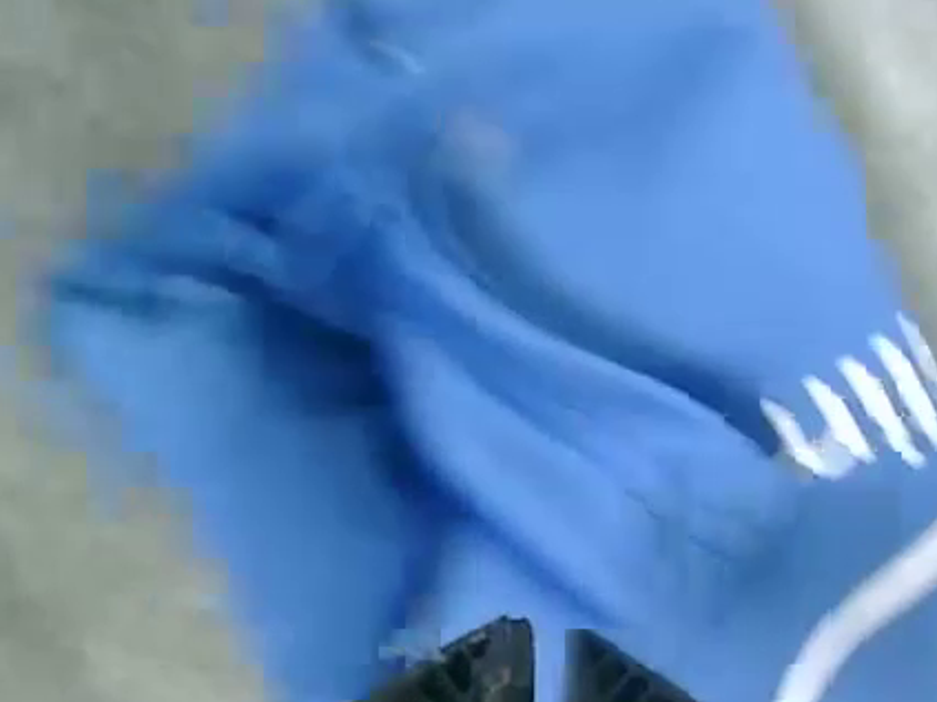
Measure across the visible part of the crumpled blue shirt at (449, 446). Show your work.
Physical span ≈ 14.1 cm
Opposite edges: (222, 563), (864, 233)
Span in pixels = sqrt((864 - 222)^2 + (563 - 233)^2) = 722 px
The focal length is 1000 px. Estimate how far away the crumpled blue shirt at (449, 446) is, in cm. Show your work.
Distance from the camera = focal length * physical span / span in pixels = 1000 * 14.1 / 722 = 19.5 cm
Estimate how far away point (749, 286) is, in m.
0.189
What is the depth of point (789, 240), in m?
0.187
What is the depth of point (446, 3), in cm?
17.2
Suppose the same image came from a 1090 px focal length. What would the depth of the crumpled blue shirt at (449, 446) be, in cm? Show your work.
Distance from the camera = focal length * physical span / span in pixels = 1090 * 14.1 / 722 = 21.3 cm
